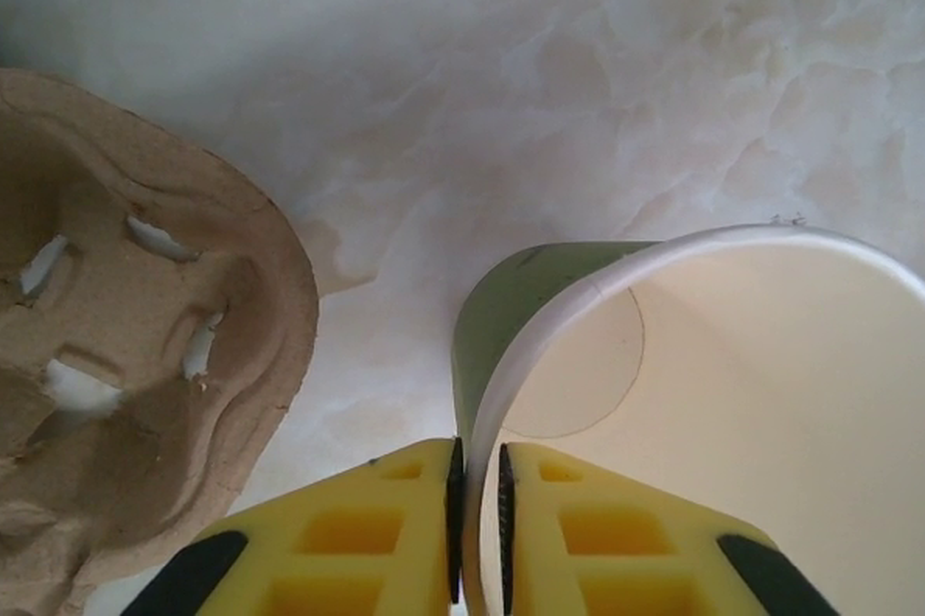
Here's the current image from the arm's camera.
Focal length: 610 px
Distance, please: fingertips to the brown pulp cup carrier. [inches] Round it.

roughly 5 in

